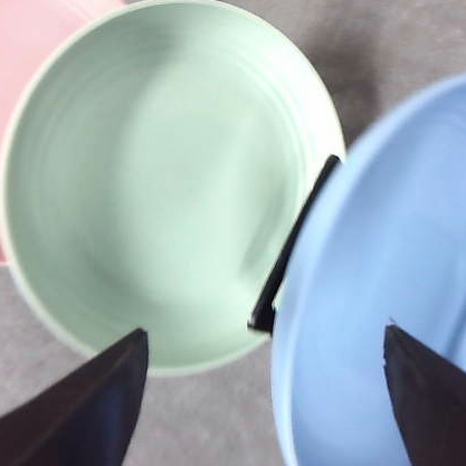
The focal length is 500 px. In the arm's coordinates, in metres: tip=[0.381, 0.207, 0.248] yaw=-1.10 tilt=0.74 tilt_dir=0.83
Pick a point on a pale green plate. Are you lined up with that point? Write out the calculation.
Pale green plate: pixel (171, 138)
Spot straight below the gripper: (333, 362)
Error right in the image ≈ -0.088 m
Error up in the image ≈ 0.120 m
Image right, in the arm's axes = (cos(yaw), sin(yaw)) = (cos(-1.10), sin(-1.10)) = (0.454, -0.891)
Image up, in the arm's axes = (-sin(yaw), cos(yaw)) = (0.891, 0.454)
Move = error right · image right + error up · image up = -0.088 · (0.454, -0.891) + 0.120 · (0.891, 0.454) = (0.067, 0.133) m
Target = tip + move = (0.381, 0.207) + (0.067, 0.133) = (0.448, 0.340) m
Length of the move = √(0.067² + 0.133²) = 0.149 m
Lined up (within 0.02 m)? 0.149 ≥ 0.02, so no
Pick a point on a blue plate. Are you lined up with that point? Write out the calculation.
Blue plate: pixel (429, 235)
Spot straight below the gripper: (333, 362)
Error right in the image ≈ 0.044 m
Error up in the image ≈ 0.062 m
Image right, in the arm's axes = (cos(yaw), sin(yaw)) = (cos(-1.10), sin(-1.10)) = (0.454, -0.891)
Image up, in the arm's axes = (-sin(yaw), cos(yaw)) = (0.891, 0.454)
Move = error right · image right + error up · image up = 0.044 · (0.454, -0.891) + 0.062 · (0.891, 0.454) = (0.075, -0.011) m
Target = tip + move = (0.381, 0.207) + (0.075, -0.011) = (0.456, 0.196) m
Length of the move = √(0.075² + (-0.011)²) = 0.076 m
Lined up (within 0.02 m)? 0.076 ≥ 0.02, so no
